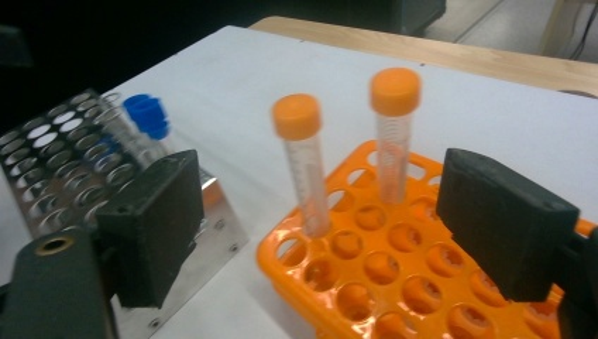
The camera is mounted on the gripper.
camera distance pixel <292, 232> minus pixel <302, 132>: 0.056m.
camera distance pixel <361, 160> minus pixel <171, 175>: 0.129m.
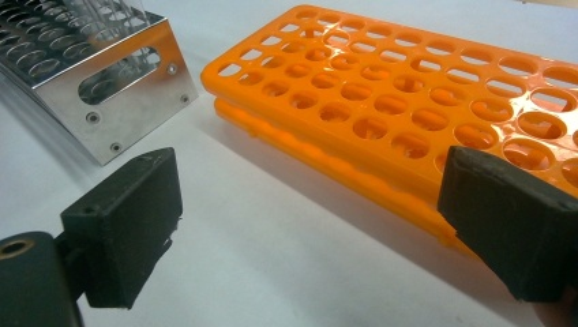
camera distance pixel <415, 131> minus pixel <465, 220>: 0.065m.
camera distance pixel <277, 34> minus pixel <51, 90>: 0.049m.
